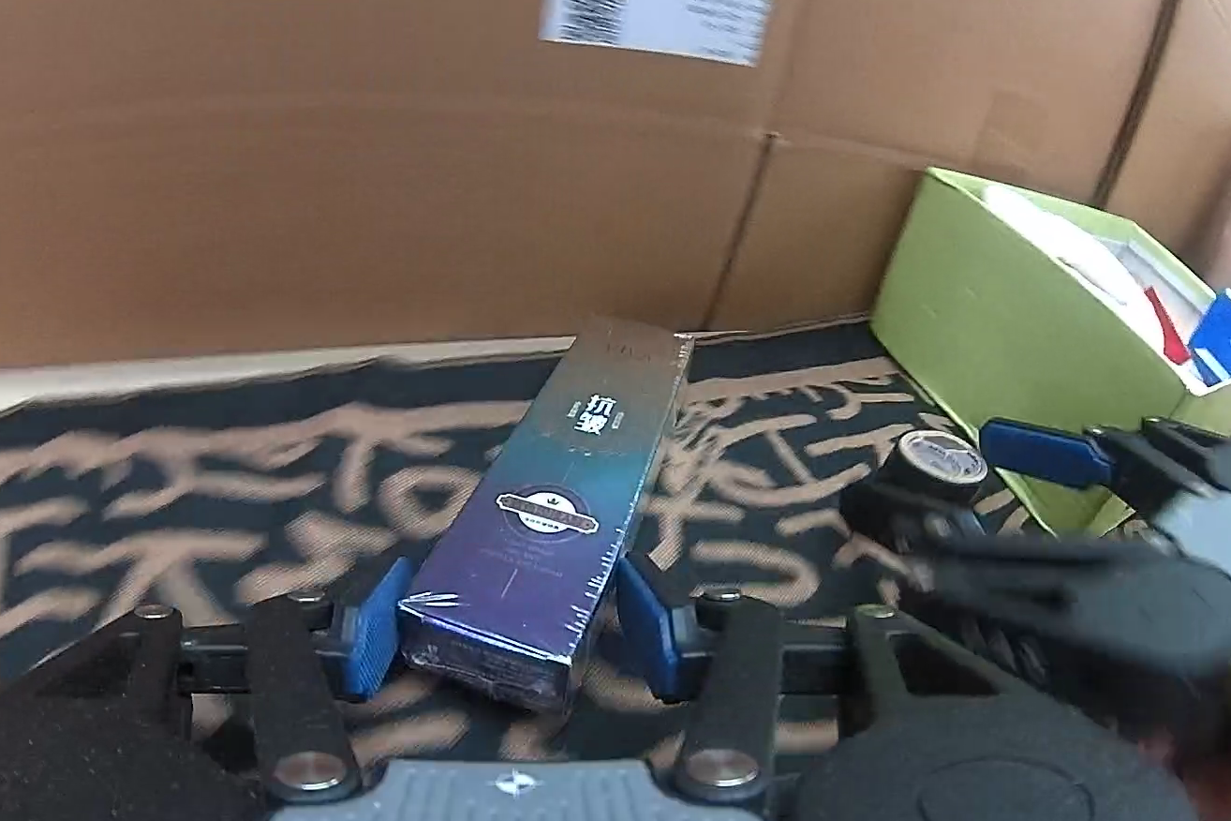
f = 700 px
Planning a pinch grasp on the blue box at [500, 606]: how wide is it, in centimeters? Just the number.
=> 3.4
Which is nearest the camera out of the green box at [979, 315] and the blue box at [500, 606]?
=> blue box
